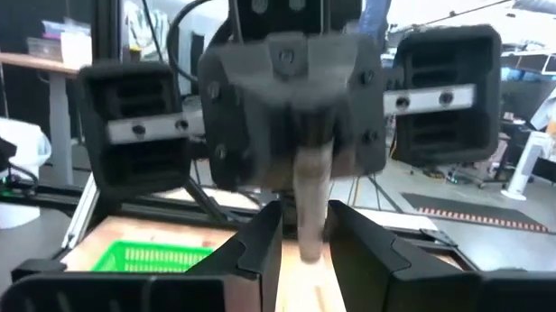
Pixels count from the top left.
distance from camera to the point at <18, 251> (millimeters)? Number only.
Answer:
1555
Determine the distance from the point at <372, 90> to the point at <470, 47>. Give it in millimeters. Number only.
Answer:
59
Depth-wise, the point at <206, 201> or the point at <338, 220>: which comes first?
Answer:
point at <338, 220>
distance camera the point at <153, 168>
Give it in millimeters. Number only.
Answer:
146
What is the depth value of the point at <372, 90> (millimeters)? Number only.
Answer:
119
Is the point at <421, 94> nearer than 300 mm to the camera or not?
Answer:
yes
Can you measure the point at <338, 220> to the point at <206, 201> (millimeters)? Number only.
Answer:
511
